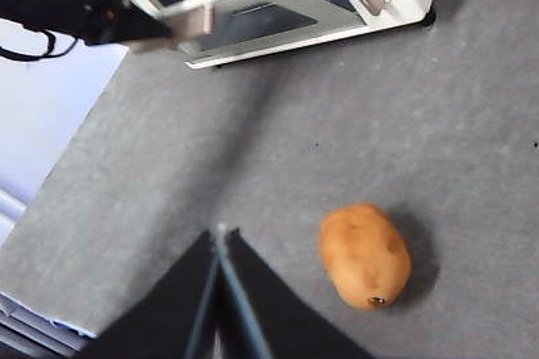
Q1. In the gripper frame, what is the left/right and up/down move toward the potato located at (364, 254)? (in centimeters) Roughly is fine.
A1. right 10, down 17

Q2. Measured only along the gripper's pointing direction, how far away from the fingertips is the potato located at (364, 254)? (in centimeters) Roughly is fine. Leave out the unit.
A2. 25

